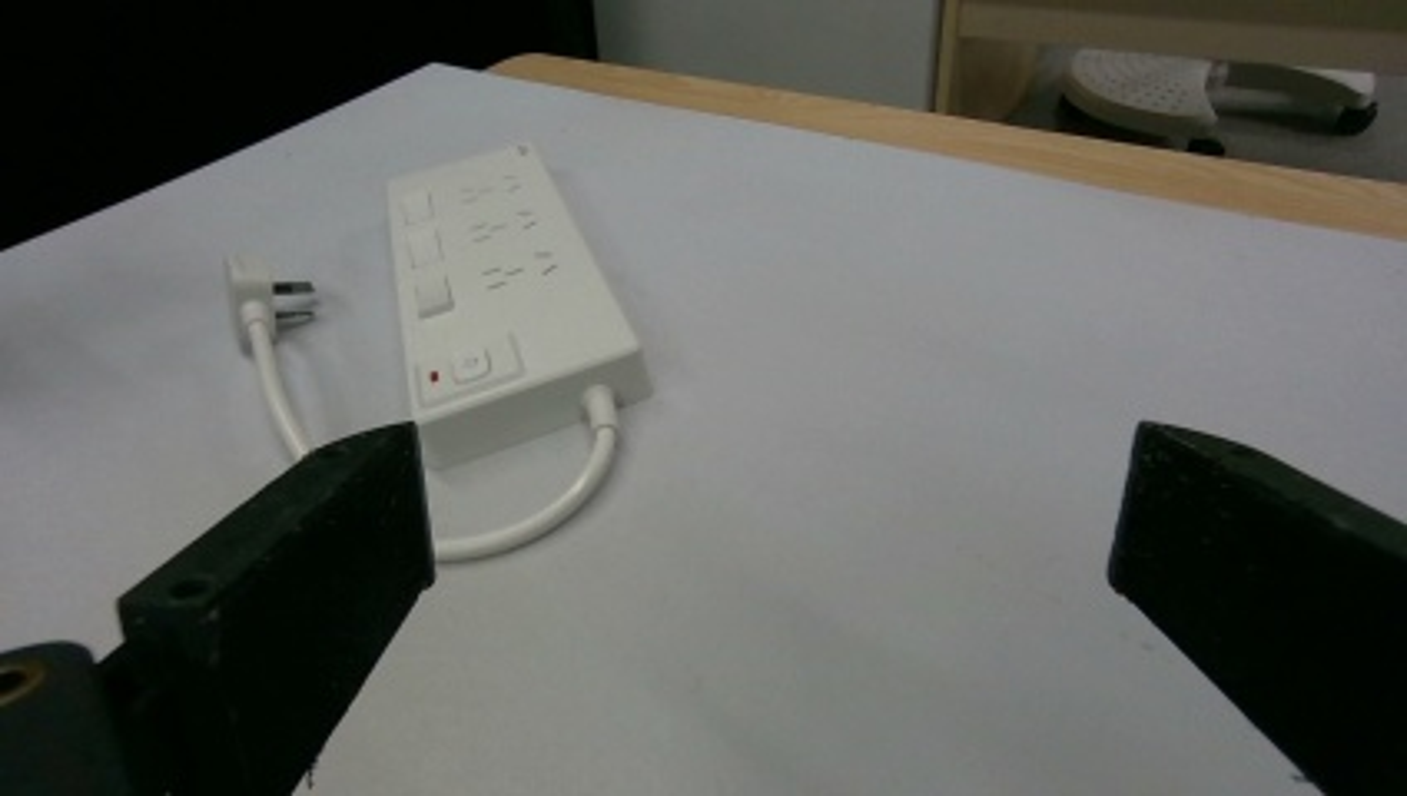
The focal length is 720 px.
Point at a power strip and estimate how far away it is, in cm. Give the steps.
Location: (516, 326)
Edge pixels: (402, 327), (597, 274)
Size in pixels = sqrt((597 - 402)^2 + (327 - 274)^2) = 202 px
True size ≈ 8.2 cm
Depth = focal length * true size / size in pixels = 720 * 8.2 / 202 = 29.2 cm
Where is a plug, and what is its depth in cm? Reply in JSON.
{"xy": [250, 283], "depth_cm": 31.7}
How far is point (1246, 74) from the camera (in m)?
1.587
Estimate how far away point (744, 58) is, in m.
1.551
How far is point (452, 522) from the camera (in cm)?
24.5
